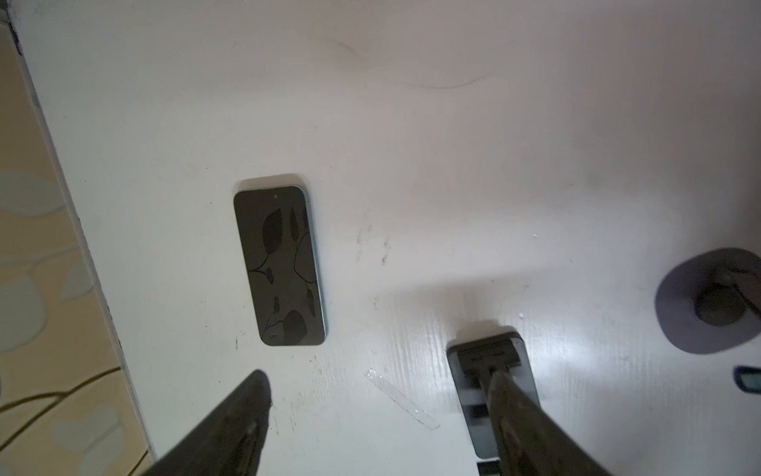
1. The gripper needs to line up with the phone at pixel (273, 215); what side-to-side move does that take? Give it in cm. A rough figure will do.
10 cm to the left
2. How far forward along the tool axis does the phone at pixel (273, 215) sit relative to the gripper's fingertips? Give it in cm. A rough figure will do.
around 16 cm
